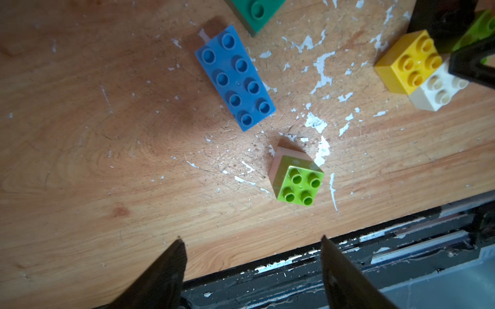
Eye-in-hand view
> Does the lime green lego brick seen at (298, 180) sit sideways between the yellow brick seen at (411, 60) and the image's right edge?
no
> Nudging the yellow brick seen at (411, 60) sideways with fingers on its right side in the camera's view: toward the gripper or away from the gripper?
toward the gripper
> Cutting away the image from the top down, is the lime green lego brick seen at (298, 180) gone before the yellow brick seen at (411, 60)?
no
